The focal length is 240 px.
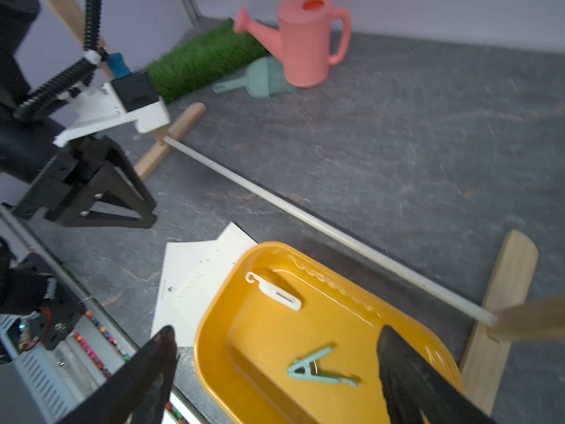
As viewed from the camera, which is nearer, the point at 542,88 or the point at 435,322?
the point at 435,322

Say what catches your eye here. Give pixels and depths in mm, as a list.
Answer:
- pink watering can [304,48]: 423 mm
- green peg [306,375]: 278 mm
- white peg [274,292]: 308 mm
- green scoop [263,79]: 521 mm

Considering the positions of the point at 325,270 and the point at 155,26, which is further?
the point at 155,26

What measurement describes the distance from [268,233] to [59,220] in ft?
0.812

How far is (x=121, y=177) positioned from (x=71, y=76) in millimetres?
80

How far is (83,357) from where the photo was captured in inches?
13.67

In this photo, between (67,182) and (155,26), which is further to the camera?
(155,26)

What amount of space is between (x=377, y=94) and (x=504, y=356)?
398mm

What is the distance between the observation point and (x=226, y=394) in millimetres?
256

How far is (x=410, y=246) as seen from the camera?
1.072ft

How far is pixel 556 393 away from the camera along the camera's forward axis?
24.5cm

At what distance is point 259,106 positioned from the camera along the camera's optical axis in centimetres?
49.9

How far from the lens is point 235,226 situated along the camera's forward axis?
38.7 cm

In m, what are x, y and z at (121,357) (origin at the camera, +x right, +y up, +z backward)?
(-0.234, -0.195, -0.340)

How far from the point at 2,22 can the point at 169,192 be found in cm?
32.2

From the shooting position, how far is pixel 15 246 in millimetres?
465

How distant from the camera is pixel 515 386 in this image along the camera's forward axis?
0.252 m

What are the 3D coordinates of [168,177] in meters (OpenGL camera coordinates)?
(-0.228, 0.066, -0.466)
